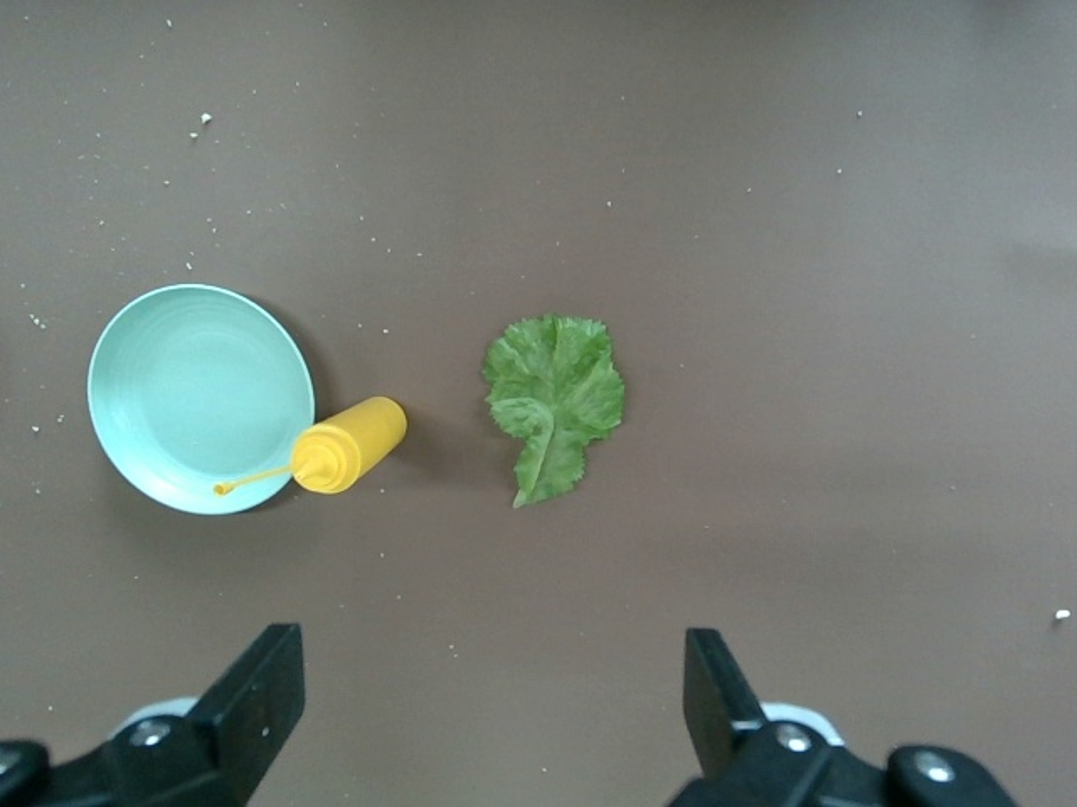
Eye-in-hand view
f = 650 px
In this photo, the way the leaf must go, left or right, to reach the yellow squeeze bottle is left.
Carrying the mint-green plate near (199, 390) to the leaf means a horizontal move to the right in the frame.
